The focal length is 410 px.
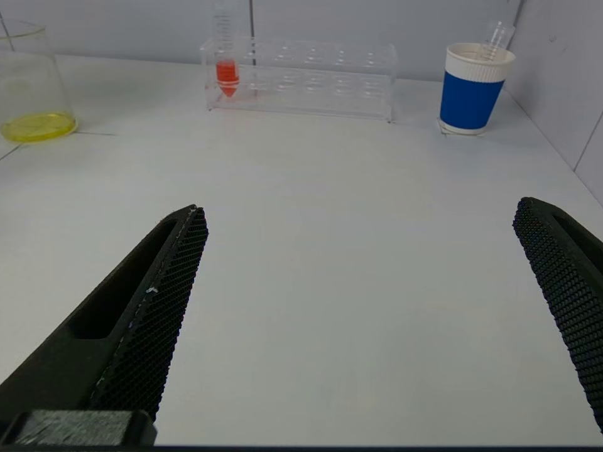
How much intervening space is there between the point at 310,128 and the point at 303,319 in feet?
0.94

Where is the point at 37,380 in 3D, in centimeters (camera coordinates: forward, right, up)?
(7.1, -4.4, -2.6)

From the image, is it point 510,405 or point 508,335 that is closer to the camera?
point 510,405

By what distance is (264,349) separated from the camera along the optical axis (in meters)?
0.25

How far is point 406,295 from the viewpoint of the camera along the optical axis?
283 millimetres

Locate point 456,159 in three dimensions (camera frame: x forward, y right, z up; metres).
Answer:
(0.442, 0.172, 0.073)

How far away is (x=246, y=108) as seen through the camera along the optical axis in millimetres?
534

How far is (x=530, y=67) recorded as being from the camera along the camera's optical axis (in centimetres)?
54.9

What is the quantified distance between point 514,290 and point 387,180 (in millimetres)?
164

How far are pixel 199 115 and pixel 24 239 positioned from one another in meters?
0.26

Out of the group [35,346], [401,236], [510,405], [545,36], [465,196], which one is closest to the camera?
[510,405]

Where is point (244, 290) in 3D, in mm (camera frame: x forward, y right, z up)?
(287, -39, -45)

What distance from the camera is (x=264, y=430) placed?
0.21 metres

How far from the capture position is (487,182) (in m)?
0.41

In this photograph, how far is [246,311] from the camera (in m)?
0.27

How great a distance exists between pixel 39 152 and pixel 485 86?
18.96 inches

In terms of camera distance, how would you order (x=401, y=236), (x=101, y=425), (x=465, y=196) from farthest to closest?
(x=465, y=196)
(x=401, y=236)
(x=101, y=425)

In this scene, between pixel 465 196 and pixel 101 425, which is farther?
pixel 465 196

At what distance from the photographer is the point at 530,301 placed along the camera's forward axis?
27.9 cm

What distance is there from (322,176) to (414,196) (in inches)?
3.61

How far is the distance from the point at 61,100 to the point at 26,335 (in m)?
0.30

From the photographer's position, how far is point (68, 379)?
0.231 feet

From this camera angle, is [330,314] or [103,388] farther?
[330,314]
